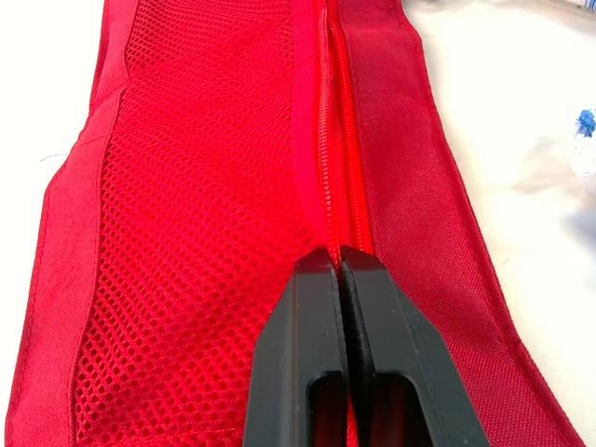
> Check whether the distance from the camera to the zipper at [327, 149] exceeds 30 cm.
No
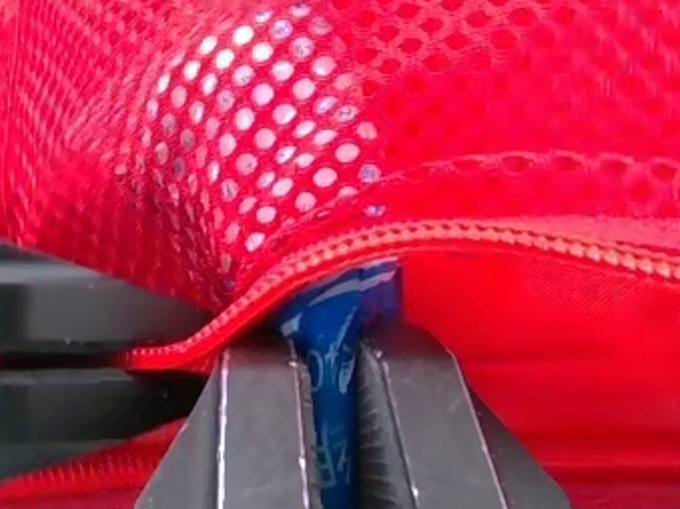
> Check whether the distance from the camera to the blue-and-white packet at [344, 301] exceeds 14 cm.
No
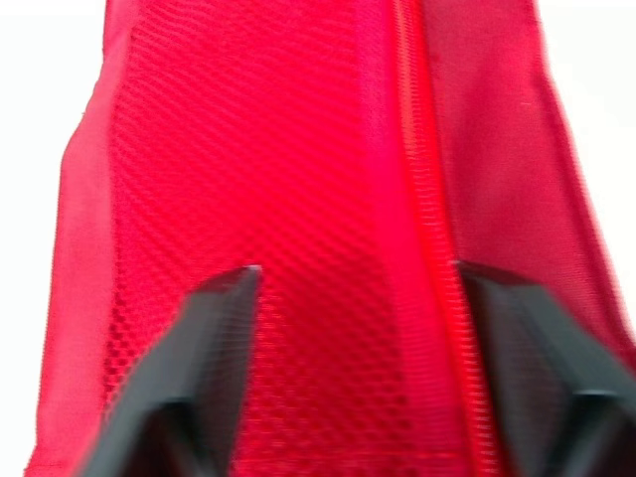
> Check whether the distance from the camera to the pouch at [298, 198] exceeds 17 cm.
No
